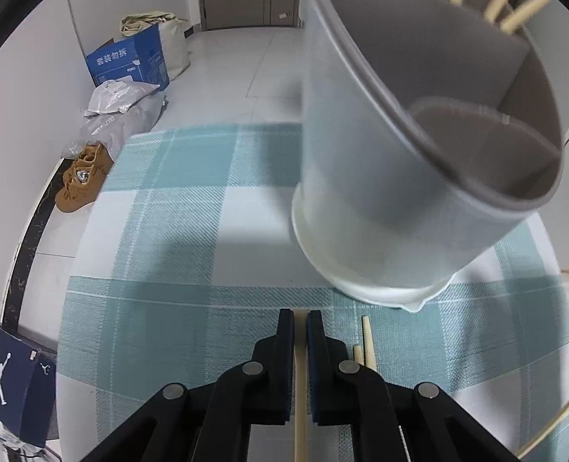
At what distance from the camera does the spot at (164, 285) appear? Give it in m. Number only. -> 0.147
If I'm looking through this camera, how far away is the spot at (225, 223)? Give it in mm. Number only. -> 173
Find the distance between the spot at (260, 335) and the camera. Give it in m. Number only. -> 0.134
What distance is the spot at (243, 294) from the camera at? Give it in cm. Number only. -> 14.7
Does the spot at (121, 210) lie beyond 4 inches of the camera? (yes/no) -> Yes.
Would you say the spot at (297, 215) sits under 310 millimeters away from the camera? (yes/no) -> Yes.
